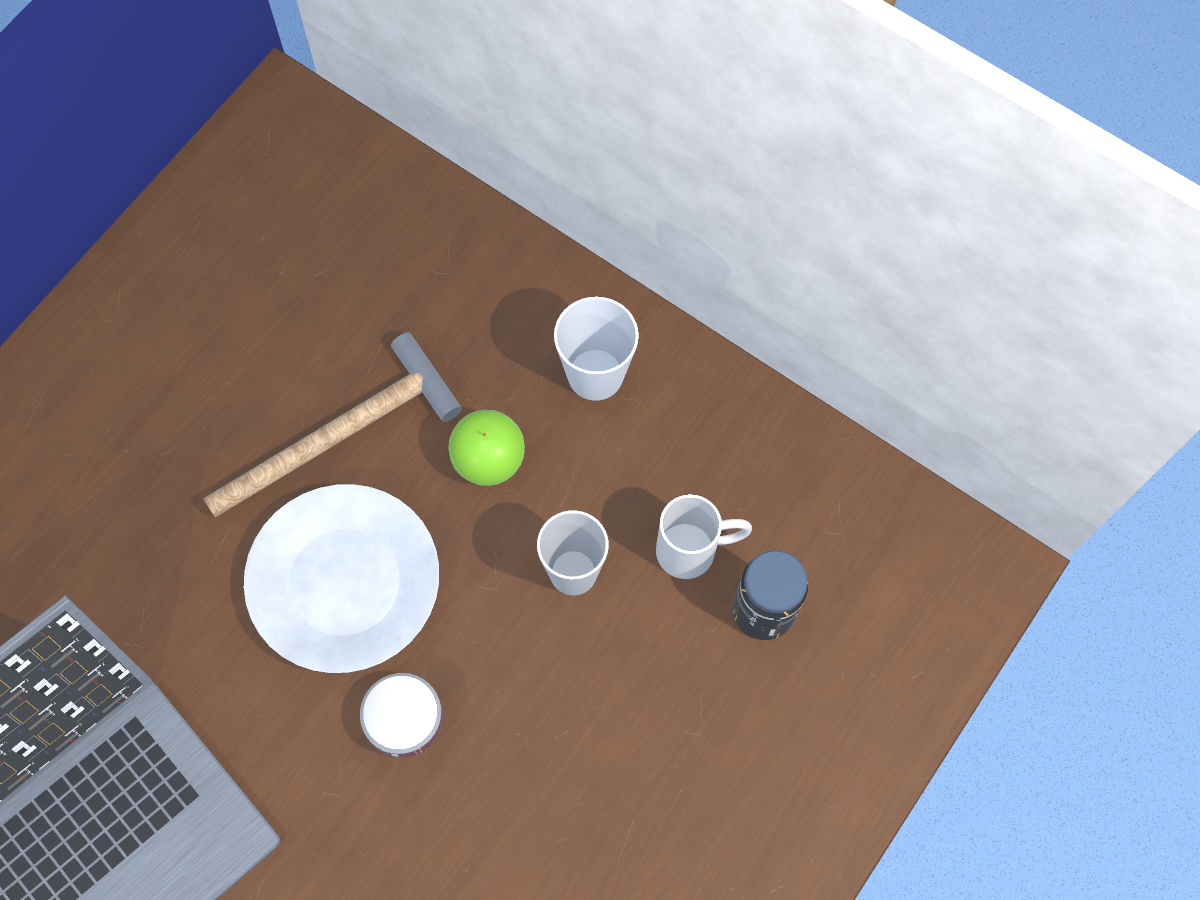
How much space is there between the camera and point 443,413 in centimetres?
181.1

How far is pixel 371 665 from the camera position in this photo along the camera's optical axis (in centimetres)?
171.3

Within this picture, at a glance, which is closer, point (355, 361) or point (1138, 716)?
point (355, 361)

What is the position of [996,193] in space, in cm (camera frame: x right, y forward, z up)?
(35.0, 142.5, 22.7)

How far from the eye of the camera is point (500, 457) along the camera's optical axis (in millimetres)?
1746

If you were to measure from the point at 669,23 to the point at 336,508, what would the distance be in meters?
0.64

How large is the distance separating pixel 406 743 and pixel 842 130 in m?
0.76

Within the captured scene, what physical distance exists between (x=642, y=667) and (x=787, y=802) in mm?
208

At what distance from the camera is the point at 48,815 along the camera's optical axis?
5.470ft

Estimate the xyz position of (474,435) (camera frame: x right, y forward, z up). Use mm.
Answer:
(-136, 1746, 16)

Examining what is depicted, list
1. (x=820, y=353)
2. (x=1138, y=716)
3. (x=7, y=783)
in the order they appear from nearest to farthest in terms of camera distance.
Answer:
(x=7, y=783) → (x=820, y=353) → (x=1138, y=716)

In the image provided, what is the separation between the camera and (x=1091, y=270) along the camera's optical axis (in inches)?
56.34

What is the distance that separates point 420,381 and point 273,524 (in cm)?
22.9

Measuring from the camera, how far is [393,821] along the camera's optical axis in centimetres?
168.1

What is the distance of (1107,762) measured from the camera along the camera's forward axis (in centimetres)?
240.8

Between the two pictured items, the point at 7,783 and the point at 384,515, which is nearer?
the point at 7,783

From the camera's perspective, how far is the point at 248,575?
174.6 centimetres
